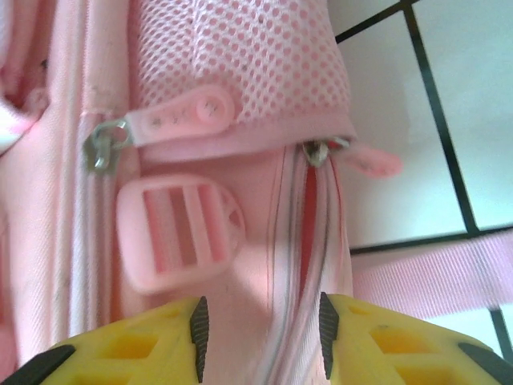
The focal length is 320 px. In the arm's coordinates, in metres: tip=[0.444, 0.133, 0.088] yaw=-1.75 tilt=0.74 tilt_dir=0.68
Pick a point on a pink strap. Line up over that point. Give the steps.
Pink strap: at (467, 276)
Spot straight below the gripper: (348, 264)
Gap right in the picture ≈ 0.048 m
Gap up in the picture ≈ 0.001 m
Picture right, in the arm's axes = (cos(yaw), sin(yaw)) = (cos(-1.75), sin(-1.75)) = (-0.178, -0.984)
Picture up, in the arm's axes = (-sin(yaw), cos(yaw)) = (0.984, -0.178)
Move = gap right × picture right + gap up × picture up = 0.048 × (-0.178, -0.984) + 0.001 × (0.984, -0.178) = (-0.008, -0.047) m
Target = tip + move = (0.444, 0.133) + (-0.008, -0.047) = (0.436, 0.086) m
Length of the move = √((-0.008)² + (-0.047)²) = 0.048 m
Lined up already (within 0.02 m)? 0.048 ≥ 0.02, so no
